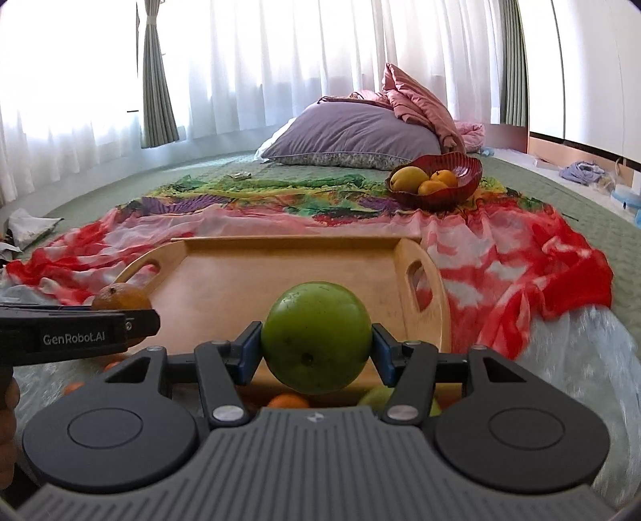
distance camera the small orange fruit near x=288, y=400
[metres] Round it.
It's roughly 0.18 m from the lens.
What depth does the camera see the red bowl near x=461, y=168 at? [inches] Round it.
Somewhere near 24 in.
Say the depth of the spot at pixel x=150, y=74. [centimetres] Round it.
The spot at pixel x=150, y=74 sits about 136 cm away.
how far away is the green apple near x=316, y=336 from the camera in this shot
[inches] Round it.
The green apple near x=316, y=336 sits about 4 in away.
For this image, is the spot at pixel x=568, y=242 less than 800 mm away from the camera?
yes
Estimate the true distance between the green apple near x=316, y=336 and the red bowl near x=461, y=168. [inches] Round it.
My estimate is 25 in.
